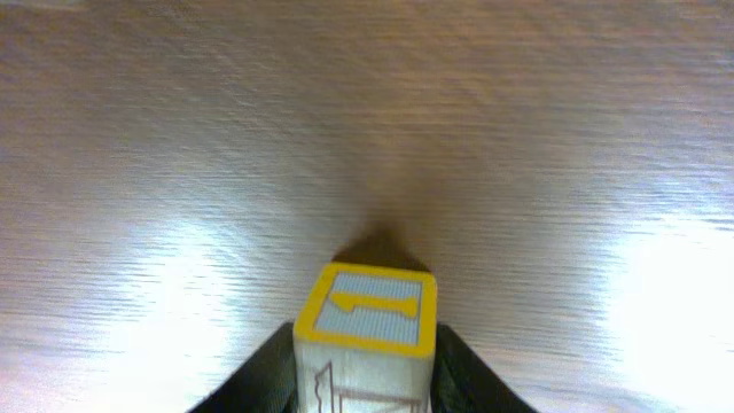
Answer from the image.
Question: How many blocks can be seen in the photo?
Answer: There is one block in the photo.

Question: how far away is the spot at pixel x=716, y=286 from the camera in this shot
A rough figure will do. Tell me briefly.
Answer: About 9 centimetres from the camera.

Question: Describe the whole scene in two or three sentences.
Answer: A small pale block with a yellow border and a yellow mark on its top face sits at the bottom of the view, with dark gripper parts on either side of it. Behind it is a blurry brown surface with bright patches of glare at the lower left and on the right.

Question: Is the yellow-framed block near x=367, y=316 less than 4.8 centimetres out from the lens?
Answer: nope

Question: Could you work out the distance between the spot at pixel x=259, y=337 and the spot at pixel x=382, y=100? A rough figure will do. Tell me briefly.
Answer: Somewhere around 8 centimetres.

Question: What is the distance between the spot at pixel x=666, y=30 and the yellow-framed block near x=367, y=316, measured point to point? A rough figure will do. Tell me briefly.
Answer: ~8 centimetres

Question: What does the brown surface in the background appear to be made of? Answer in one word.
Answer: Wood

